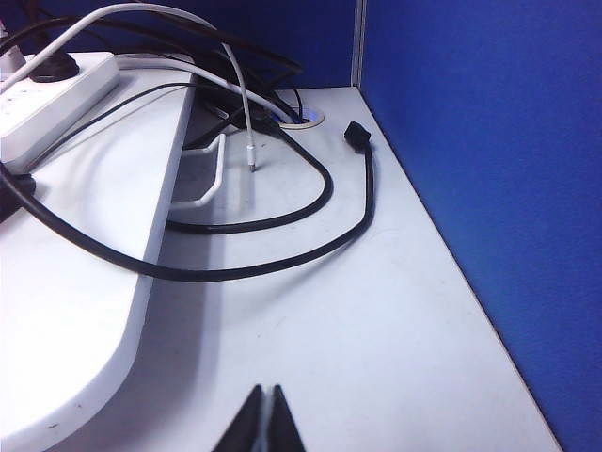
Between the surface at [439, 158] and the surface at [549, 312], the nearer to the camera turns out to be the surface at [549, 312].
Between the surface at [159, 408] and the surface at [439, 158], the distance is 249 mm.
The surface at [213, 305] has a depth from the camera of 268 mm.
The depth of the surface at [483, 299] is 275 mm.
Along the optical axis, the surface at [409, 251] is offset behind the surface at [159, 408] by 98 mm.
